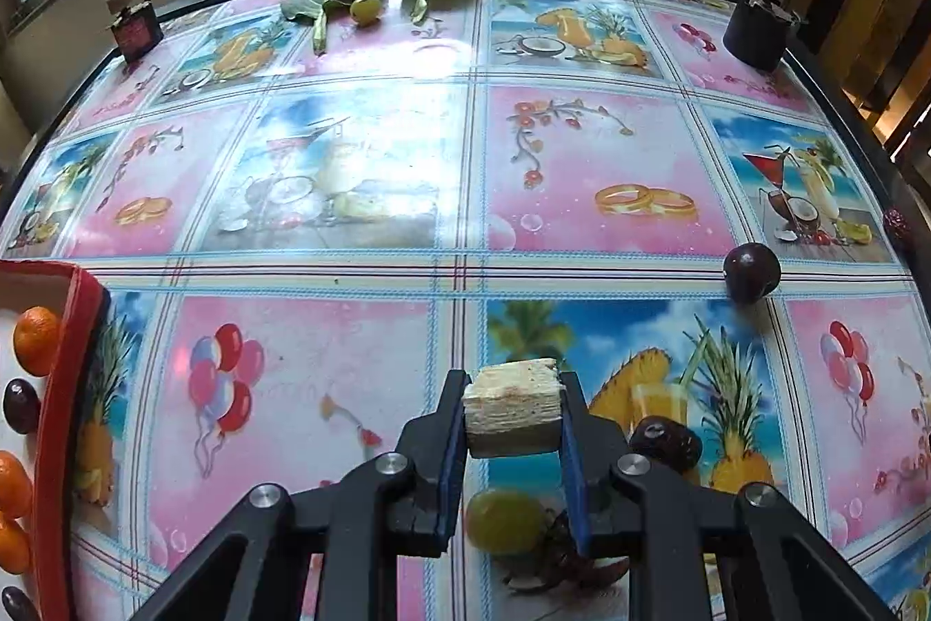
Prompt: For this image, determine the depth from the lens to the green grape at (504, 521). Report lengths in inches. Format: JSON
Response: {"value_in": 4.5}

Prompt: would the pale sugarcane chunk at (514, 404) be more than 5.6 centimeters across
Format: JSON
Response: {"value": false}

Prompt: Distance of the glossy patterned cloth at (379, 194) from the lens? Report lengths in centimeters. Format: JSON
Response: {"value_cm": 19.6}

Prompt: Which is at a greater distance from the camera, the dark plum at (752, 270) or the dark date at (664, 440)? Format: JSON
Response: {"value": "dark plum"}

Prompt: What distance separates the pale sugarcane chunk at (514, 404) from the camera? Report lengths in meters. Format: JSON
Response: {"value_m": 0.103}

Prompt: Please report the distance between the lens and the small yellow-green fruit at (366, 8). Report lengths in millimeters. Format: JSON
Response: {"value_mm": 278}

